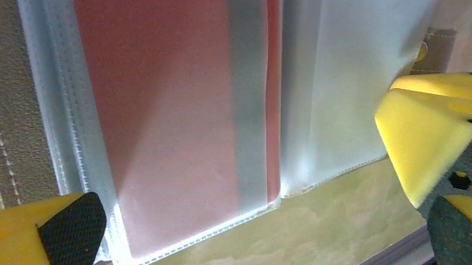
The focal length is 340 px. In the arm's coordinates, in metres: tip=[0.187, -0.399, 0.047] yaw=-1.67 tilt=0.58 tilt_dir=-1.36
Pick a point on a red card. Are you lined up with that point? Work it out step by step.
Red card: at (149, 76)
Where the gripper would land: (232, 155)
Offset right in the picture: about -0.024 m
Offset up in the picture: about 0.033 m
Picture right, in the arm's axes = (cos(yaw), sin(yaw)) = (cos(-1.67), sin(-1.67)) = (-0.099, -0.995)
Picture up, in the arm's axes = (-sin(yaw), cos(yaw)) = (0.995, -0.099)
Move = offset right * picture right + offset up * picture up = -0.024 * (-0.099, -0.995) + 0.033 * (0.995, -0.099) = (0.035, 0.021) m
Target = tip + move = (0.187, -0.399) + (0.035, 0.021) = (0.222, -0.378) m
Length of the move = sqrt(0.035^2 + 0.021^2) = 0.041 m
Lined up (within 0.02 m)? 0.041 >= 0.02, so no
